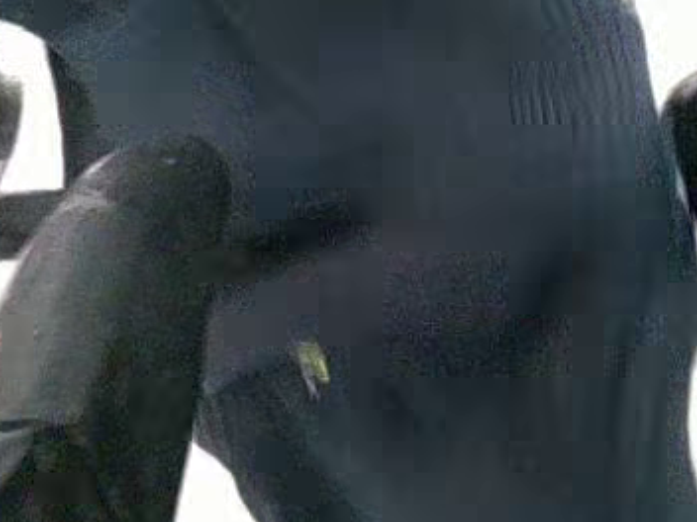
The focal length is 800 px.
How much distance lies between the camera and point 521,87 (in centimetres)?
8.9

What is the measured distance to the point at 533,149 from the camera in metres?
0.092

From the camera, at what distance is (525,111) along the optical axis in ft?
0.295

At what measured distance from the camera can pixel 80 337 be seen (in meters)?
0.062

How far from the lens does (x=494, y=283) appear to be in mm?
103

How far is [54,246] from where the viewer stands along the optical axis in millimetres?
68

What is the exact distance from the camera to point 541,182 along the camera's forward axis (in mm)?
94

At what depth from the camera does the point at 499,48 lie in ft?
0.285

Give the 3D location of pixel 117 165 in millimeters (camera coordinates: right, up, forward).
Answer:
(-24, 10, 83)

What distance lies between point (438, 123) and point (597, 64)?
0.019 m

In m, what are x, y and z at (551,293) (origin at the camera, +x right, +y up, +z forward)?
(0.026, -0.004, 0.101)

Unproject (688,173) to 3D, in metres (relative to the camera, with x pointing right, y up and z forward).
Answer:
(0.039, 0.010, 0.089)

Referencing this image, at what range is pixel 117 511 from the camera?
6.4 centimetres

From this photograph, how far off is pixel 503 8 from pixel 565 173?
0.068ft
